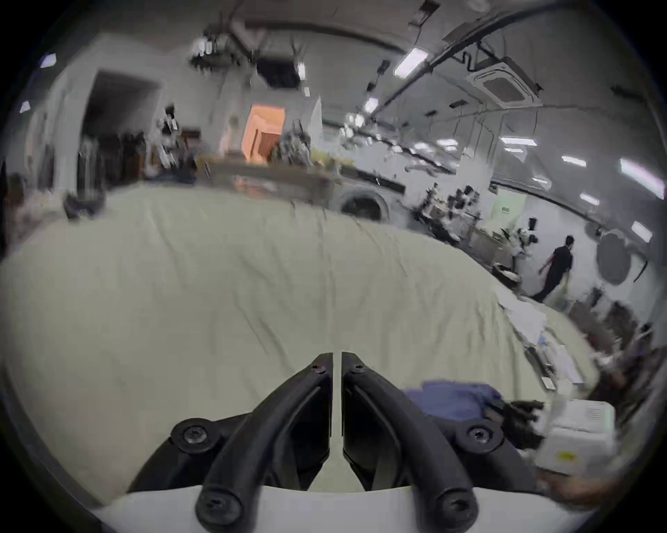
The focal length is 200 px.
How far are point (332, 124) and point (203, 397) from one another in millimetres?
8047

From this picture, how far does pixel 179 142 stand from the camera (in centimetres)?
327.6

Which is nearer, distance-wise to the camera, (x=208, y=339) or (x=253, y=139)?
(x=208, y=339)

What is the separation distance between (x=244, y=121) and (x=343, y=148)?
360.8cm

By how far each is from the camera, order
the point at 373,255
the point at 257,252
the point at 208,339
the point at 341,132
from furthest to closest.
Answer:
the point at 341,132 → the point at 373,255 → the point at 257,252 → the point at 208,339

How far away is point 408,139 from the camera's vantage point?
617.3 centimetres

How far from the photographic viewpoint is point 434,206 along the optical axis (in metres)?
6.307

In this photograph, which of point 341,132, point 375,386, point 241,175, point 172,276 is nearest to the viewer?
point 375,386

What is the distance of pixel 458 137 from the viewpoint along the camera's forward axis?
219.11 inches

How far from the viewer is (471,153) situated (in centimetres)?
494.1

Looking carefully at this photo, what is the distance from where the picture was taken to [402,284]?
493 millimetres

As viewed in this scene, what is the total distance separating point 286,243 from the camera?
0.495 metres

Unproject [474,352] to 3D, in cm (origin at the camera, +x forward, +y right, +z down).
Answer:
(32.9, 30.0, 18.3)

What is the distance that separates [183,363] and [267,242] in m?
0.351

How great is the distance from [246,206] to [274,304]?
521 mm

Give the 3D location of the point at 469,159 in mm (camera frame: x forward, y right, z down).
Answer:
(5050, 4602, -3679)

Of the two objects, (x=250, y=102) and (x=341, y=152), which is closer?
(x=250, y=102)

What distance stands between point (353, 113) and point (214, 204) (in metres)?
7.648

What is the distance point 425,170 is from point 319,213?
771.7 cm

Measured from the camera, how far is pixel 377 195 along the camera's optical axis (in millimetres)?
1493

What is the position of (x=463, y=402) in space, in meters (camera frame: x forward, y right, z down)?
(0.215, 0.201, 0.209)

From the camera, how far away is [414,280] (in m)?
0.533

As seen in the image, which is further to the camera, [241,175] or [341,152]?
[341,152]
